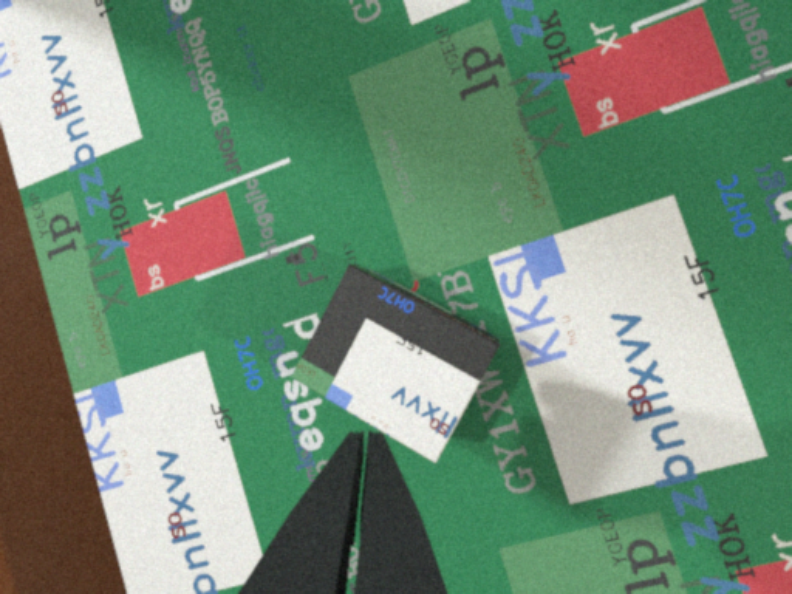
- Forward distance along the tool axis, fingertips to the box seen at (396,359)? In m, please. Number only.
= 0.085
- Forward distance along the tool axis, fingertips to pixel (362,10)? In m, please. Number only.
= 0.182
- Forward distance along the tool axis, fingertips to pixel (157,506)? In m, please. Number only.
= 0.135
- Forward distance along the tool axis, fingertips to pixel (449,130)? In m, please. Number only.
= 0.157
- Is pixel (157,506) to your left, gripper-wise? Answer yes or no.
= yes
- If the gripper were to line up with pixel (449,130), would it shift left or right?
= right
